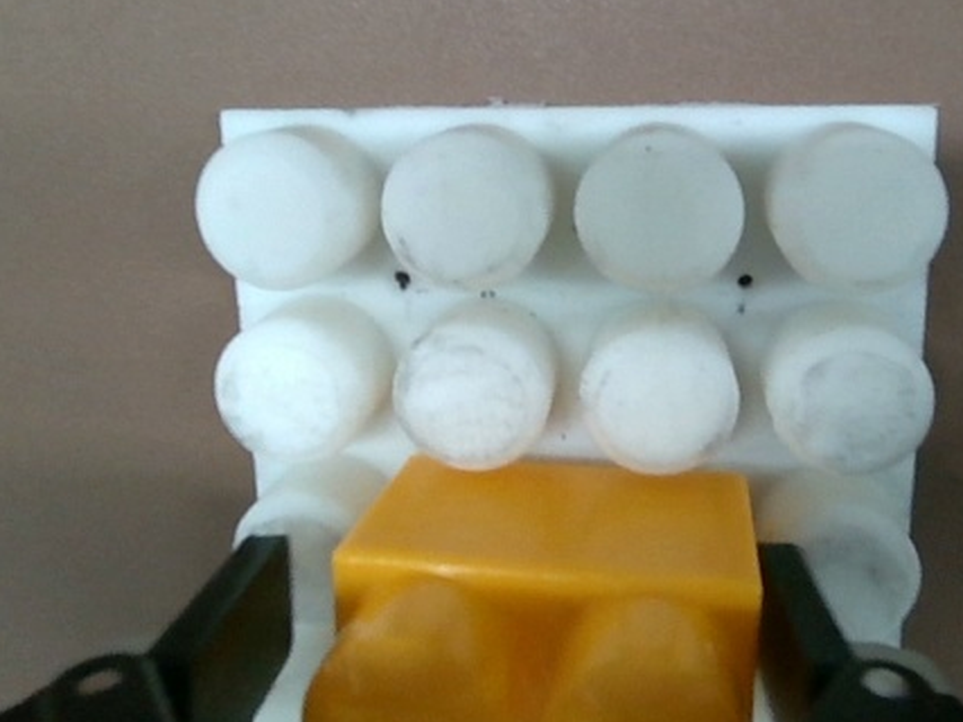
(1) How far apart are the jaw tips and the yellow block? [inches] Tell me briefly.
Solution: Looks like 1.6 inches.
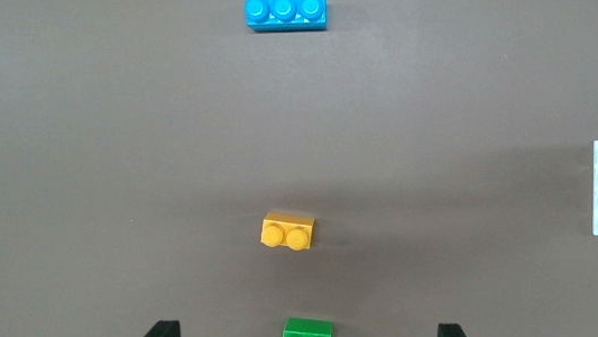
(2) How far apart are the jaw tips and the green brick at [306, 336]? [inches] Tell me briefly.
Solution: Looks like 17.1 inches.
